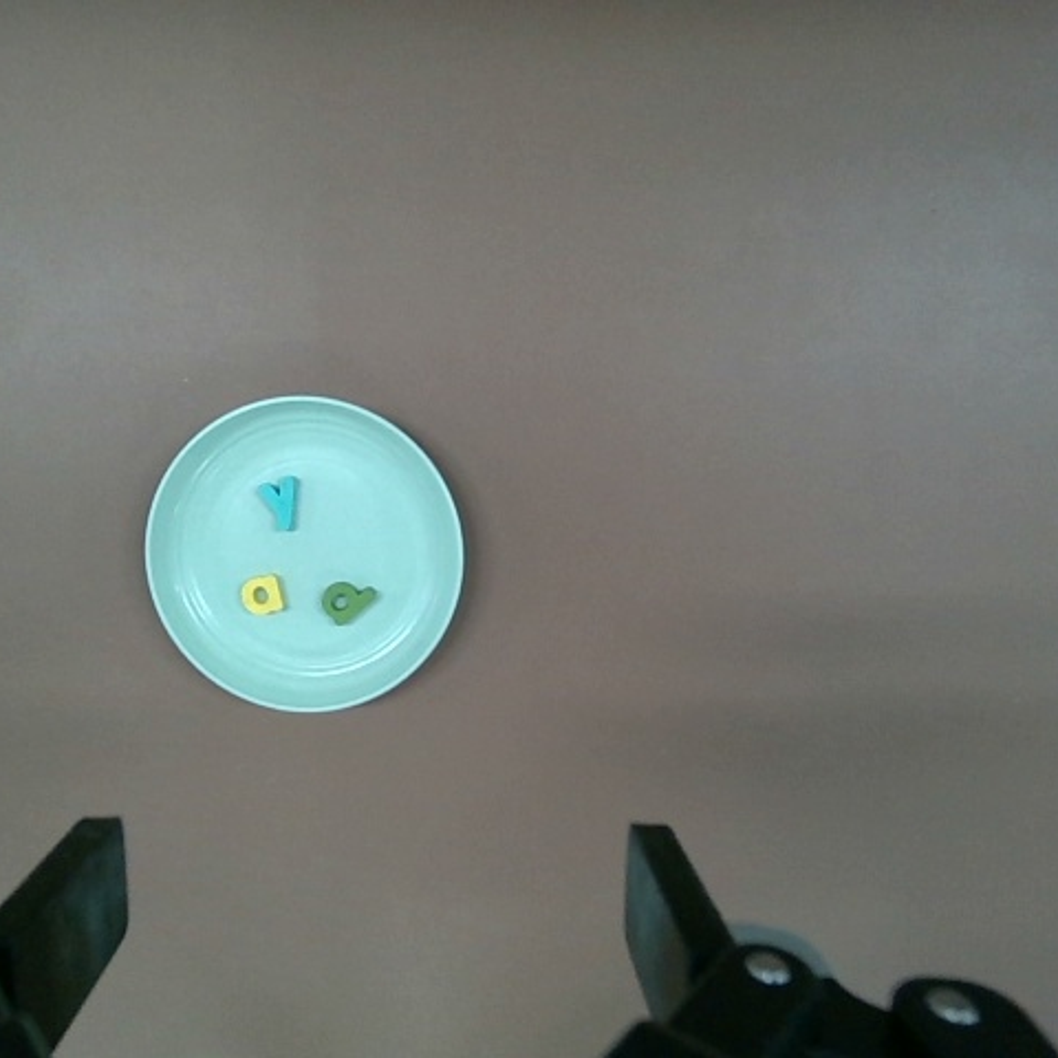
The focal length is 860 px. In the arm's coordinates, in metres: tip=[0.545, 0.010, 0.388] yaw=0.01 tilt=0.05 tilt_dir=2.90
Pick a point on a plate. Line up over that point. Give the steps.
Plate: at (373, 512)
Going straight down, the gripper lands at: (444, 565)
Gap right in the image ≈ -0.045 m
Gap up in the image ≈ 0.033 m
Image right, in the arm's axes = (cos(yaw), sin(yaw)) = (cos(0.01), sin(0.01)) = (1.000, 0.010)
Image up, in the arm's axes = (-sin(yaw), cos(yaw)) = (-0.010, 1.000)
Move = gap right × image right + gap up × image up = -0.045 × (1.000, 0.010) + 0.033 × (-0.010, 1.000) = (-0.045, 0.033) m
New position = tip + move = (0.545, 0.010) + (-0.045, 0.033) = (0.500, 0.043) m
Distance to move = √((-0.045)² + 0.033²) = 0.056 m
Lined up before moving (within 0.02 m)? 0.056 ≥ 0.02, so no
